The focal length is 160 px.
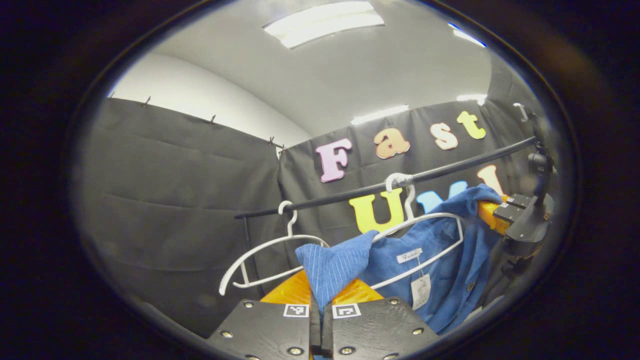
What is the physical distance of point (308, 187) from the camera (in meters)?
1.20

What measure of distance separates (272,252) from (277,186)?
2.008ft

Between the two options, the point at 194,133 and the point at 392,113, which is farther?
the point at 392,113

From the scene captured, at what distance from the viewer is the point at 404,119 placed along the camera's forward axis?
101.2cm

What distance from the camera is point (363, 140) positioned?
113.7cm

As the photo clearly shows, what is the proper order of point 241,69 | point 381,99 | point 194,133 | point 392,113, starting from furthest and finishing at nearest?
point 381,99, point 241,69, point 392,113, point 194,133

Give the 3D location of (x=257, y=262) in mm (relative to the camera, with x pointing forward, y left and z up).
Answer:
(833, 387, -576)

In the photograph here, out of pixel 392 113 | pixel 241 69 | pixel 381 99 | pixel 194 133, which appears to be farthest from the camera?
pixel 381 99

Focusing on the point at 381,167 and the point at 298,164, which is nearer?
the point at 381,167

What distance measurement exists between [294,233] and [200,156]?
90.5cm

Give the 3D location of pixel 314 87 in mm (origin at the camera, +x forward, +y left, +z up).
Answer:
(2211, 84, 1756)

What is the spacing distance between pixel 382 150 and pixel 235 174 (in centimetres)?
106.0

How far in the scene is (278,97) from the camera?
7.746ft

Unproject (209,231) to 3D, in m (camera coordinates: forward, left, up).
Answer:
(0.704, 0.617, -0.317)

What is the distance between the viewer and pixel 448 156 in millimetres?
767

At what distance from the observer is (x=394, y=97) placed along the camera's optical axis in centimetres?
219.6

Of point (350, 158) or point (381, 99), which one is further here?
point (381, 99)

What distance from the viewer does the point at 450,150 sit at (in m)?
0.77

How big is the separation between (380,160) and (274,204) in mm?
856

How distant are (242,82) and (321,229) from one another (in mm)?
2652

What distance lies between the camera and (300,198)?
1189 millimetres

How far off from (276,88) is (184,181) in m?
2.29

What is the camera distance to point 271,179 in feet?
4.20
